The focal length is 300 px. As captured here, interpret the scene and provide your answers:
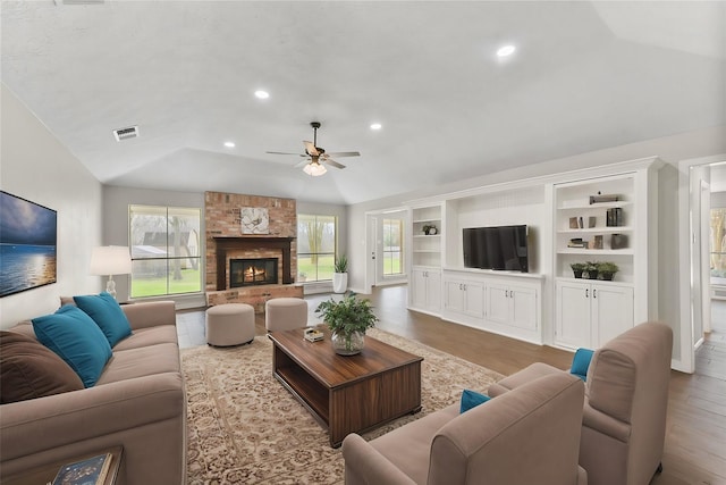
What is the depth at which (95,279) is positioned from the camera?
492 centimetres

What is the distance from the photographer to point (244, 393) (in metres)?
2.87

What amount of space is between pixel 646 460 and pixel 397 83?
340cm

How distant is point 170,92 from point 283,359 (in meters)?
2.92

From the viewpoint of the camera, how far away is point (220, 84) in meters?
2.99

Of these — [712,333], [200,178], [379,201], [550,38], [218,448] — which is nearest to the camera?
[218,448]

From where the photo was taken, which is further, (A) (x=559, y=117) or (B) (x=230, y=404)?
(A) (x=559, y=117)

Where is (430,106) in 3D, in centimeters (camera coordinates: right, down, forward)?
(83, -167, 371)

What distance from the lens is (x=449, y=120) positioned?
4078 millimetres

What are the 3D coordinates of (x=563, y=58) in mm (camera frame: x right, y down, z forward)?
(1863, -1710, 2816)

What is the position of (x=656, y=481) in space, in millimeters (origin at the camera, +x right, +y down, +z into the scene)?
(1776, 1443, 1833)

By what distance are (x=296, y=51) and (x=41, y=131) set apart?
2.56 metres

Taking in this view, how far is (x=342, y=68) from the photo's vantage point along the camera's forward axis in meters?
2.83

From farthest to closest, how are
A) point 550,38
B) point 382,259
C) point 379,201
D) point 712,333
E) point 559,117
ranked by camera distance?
point 382,259 → point 379,201 → point 712,333 → point 559,117 → point 550,38

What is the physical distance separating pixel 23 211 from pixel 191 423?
6.87 feet

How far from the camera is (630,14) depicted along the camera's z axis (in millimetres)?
2295

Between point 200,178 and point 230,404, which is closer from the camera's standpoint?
point 230,404

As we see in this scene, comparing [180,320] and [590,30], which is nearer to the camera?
[590,30]

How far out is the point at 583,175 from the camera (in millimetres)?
3863

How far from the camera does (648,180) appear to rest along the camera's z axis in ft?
11.1

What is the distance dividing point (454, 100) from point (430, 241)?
11.3 feet

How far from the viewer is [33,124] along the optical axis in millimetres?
2678

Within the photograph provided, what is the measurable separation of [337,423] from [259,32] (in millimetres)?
2910
